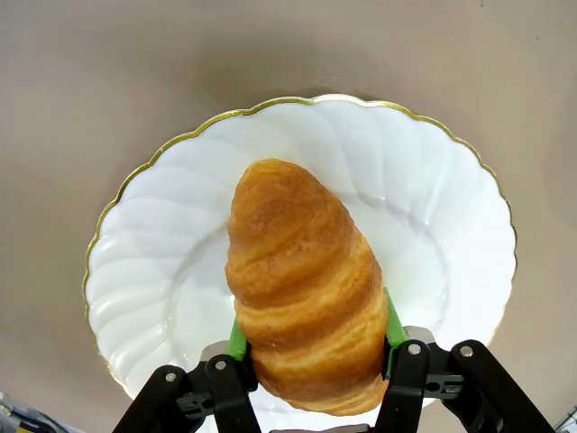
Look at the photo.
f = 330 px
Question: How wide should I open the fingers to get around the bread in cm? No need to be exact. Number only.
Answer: 6

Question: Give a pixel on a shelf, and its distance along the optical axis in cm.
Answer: shelf not visible

